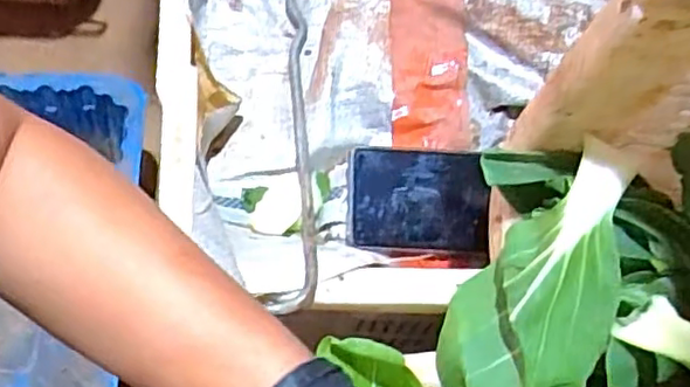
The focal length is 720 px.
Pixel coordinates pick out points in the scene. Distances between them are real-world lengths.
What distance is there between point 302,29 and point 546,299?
0.310 metres

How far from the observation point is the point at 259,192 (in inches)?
21.15

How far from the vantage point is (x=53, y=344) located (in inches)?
31.83

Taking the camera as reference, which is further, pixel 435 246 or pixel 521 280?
pixel 435 246

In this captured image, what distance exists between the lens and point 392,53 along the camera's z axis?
0.580 meters

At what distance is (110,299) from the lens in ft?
0.900

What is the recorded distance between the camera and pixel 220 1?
0.601 metres

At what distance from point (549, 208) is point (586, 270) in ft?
0.138

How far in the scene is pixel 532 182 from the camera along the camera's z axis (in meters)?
0.433

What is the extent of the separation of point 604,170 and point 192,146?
266 mm

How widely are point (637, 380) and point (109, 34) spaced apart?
3.469 feet

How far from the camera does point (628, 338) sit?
1.309 ft

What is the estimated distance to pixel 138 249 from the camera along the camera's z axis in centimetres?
28.6

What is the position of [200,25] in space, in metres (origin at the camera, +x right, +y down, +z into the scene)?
(-0.118, -0.138, 0.591)

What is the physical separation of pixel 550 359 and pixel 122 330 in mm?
242

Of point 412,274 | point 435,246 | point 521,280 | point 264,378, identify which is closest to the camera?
point 264,378

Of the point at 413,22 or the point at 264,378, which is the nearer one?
the point at 264,378

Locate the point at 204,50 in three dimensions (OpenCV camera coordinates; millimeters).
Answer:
(-111, -112, 569)

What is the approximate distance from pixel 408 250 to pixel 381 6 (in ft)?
0.677

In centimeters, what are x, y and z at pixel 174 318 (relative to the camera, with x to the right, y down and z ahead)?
(-6.4, 4.7, 26.8)

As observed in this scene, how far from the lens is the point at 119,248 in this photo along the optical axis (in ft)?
0.931

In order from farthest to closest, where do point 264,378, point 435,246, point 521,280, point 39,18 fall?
point 39,18, point 435,246, point 521,280, point 264,378

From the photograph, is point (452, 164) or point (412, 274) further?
point (452, 164)
